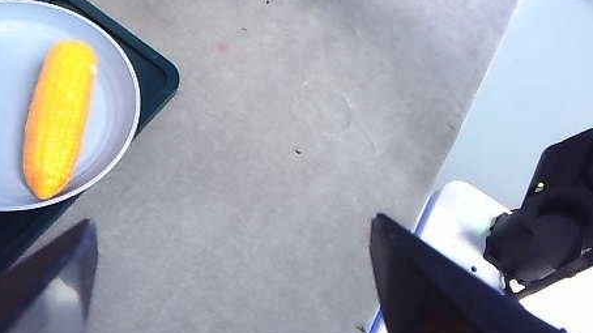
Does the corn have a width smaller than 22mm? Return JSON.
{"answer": false}
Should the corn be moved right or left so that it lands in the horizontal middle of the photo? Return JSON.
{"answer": "right"}
